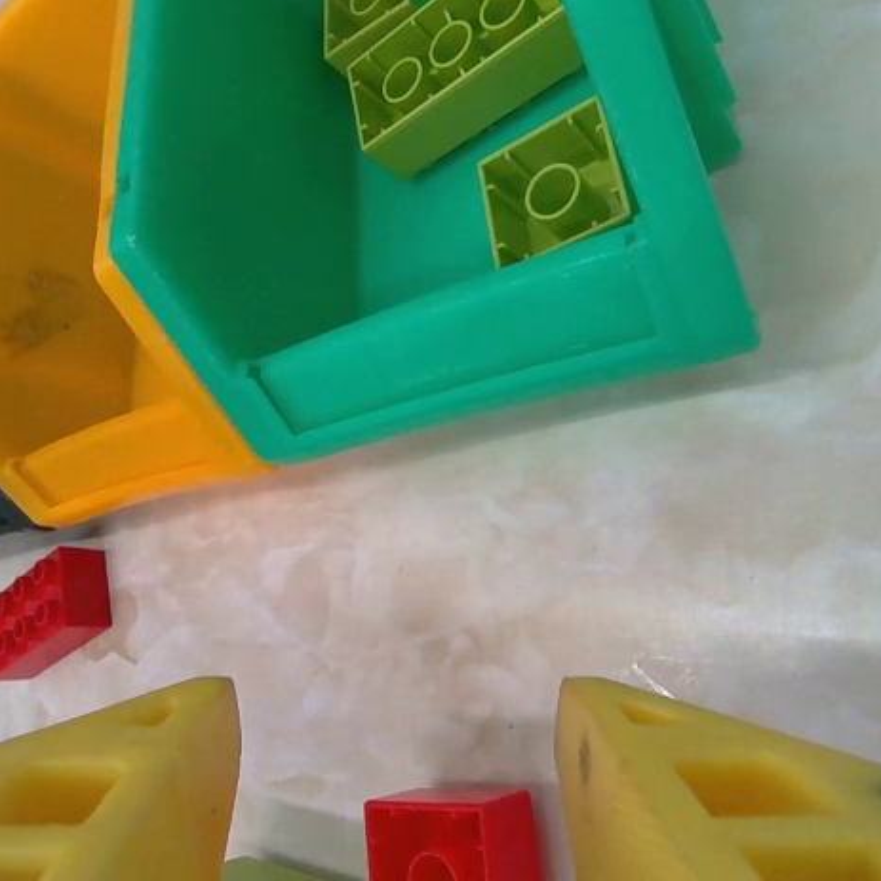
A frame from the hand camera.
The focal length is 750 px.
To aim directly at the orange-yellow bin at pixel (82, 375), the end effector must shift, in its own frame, down.
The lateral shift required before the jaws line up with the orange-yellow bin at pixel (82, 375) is 118 mm left.
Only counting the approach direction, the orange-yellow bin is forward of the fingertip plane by 195 mm.
